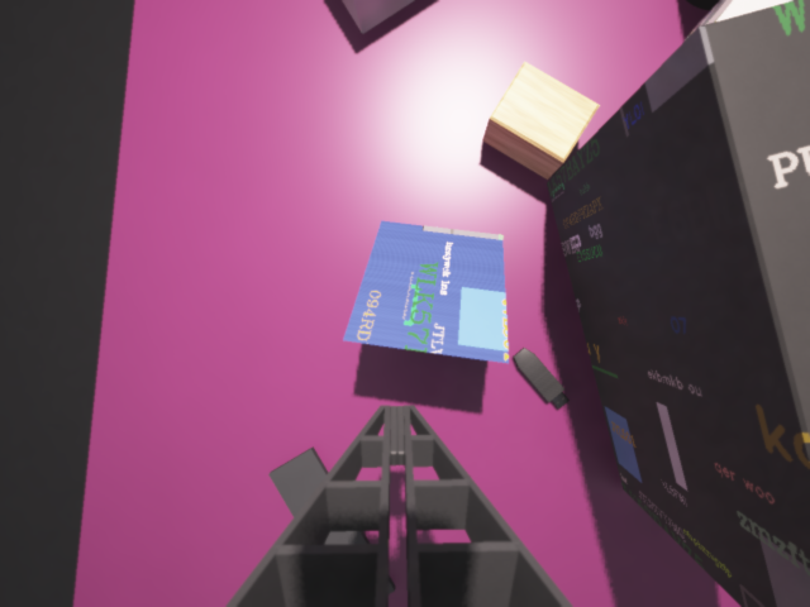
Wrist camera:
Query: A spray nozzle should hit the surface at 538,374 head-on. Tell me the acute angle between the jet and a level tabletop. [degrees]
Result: 90°.
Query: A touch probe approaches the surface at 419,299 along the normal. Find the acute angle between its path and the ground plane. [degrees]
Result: 44°.
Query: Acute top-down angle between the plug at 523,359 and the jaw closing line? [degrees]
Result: 50°.
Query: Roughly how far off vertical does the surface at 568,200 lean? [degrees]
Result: 0°.
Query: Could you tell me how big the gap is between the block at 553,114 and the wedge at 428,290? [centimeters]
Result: 4.0 cm.
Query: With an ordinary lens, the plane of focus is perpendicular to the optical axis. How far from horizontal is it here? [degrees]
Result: 4°.
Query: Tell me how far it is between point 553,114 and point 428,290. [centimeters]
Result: 10.8 cm.
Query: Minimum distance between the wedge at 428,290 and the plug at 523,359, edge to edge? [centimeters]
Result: 1.5 cm.
